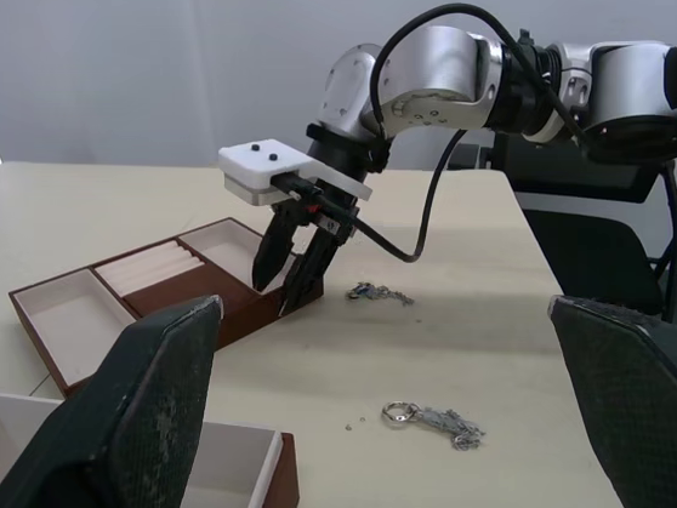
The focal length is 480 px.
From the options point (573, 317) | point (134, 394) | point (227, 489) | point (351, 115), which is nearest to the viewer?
point (134, 394)

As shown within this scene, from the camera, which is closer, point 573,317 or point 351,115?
point 573,317

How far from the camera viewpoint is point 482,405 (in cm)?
30.9

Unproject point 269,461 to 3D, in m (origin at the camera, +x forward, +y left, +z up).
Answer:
(0.211, 0.031, -0.092)

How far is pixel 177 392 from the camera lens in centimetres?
7.4

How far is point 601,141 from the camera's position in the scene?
321 millimetres

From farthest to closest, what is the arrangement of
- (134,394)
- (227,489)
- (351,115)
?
(351,115) > (227,489) > (134,394)

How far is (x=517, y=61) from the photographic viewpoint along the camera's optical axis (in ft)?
1.034

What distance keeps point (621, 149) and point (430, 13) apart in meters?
0.158

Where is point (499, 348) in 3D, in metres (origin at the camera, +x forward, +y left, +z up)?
(0.356, -0.120, -0.071)

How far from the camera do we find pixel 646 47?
0.302 metres

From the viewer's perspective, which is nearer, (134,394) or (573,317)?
(134,394)

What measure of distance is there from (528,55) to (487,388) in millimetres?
223

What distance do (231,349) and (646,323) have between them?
0.329 m

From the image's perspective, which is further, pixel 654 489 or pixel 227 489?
pixel 227 489

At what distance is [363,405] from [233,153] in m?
0.186

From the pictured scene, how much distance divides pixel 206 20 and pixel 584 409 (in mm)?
1089

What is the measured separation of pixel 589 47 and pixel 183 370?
0.349 meters

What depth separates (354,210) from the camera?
370mm

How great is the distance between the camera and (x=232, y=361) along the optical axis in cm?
35.6

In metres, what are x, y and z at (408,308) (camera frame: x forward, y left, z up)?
(0.406, -0.059, -0.046)

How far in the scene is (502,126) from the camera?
0.338m

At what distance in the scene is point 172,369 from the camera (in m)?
0.073
